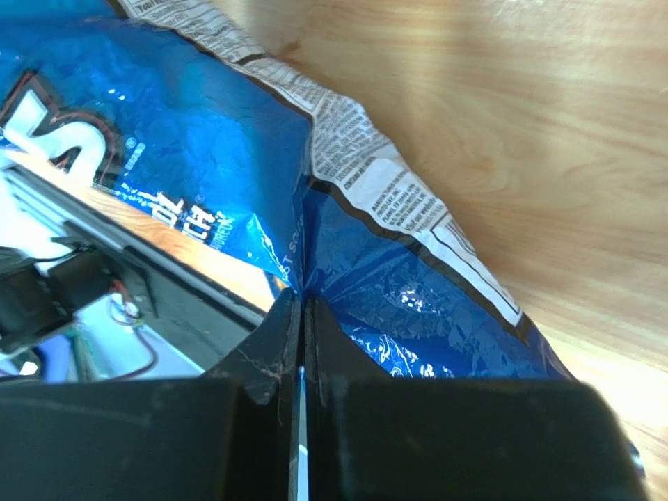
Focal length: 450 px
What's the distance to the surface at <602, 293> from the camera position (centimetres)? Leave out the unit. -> 18.5
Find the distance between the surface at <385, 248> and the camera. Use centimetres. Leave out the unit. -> 14.8
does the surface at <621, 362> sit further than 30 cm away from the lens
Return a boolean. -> False
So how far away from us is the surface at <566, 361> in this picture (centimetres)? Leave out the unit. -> 21.0
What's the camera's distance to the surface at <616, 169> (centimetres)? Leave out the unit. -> 16.0
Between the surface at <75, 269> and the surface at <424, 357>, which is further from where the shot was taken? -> surface at <75, 269>
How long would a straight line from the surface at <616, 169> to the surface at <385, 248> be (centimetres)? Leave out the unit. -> 8.6
